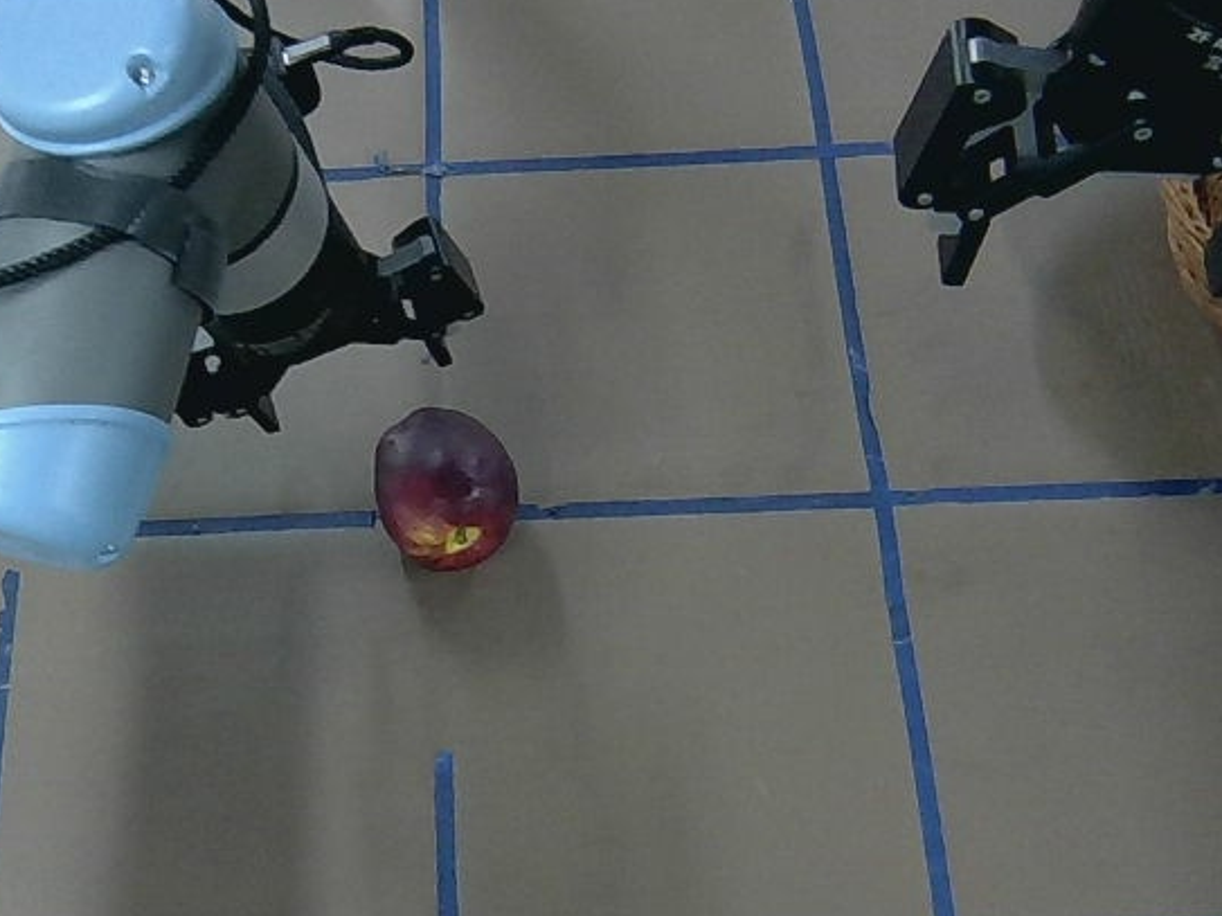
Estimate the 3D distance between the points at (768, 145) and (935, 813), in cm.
42.8
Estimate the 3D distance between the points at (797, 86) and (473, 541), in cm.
38.6
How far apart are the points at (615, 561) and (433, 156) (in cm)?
29.7
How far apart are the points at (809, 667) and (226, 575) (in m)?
0.320
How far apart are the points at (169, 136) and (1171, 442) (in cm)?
63.4
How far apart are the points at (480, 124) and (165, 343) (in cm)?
54.6
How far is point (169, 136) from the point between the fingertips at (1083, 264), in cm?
32.1
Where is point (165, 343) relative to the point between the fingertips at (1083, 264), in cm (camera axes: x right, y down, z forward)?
-31.6, 3.5, -5.5
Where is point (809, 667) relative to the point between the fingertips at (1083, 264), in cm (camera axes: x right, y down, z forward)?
-2.5, 16.5, 28.2
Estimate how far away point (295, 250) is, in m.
0.600
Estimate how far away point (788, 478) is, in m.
0.880
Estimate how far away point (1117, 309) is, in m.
0.912
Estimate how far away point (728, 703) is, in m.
0.832
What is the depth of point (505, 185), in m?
0.978
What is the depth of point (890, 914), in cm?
78.1
